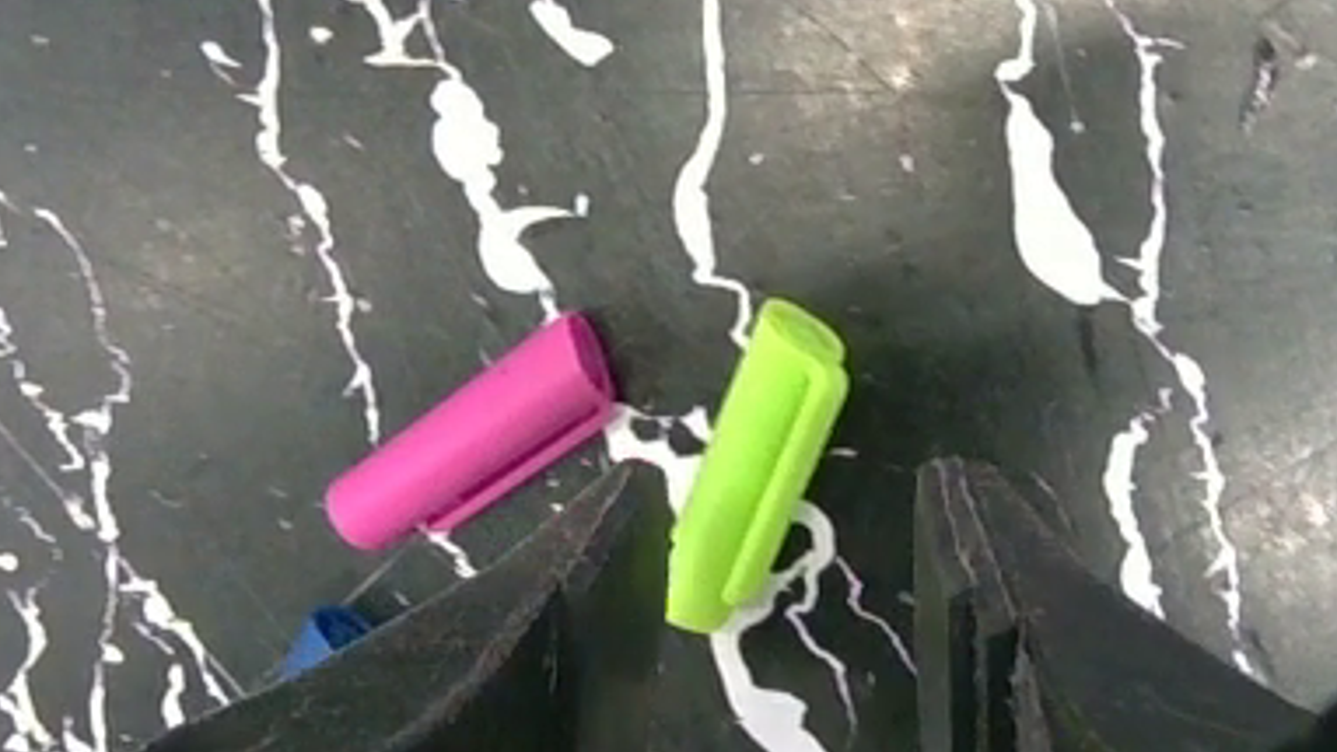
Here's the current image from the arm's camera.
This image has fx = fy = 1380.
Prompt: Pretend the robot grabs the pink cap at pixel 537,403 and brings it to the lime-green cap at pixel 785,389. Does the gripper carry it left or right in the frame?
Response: Right.

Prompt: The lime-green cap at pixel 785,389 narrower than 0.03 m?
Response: Yes.

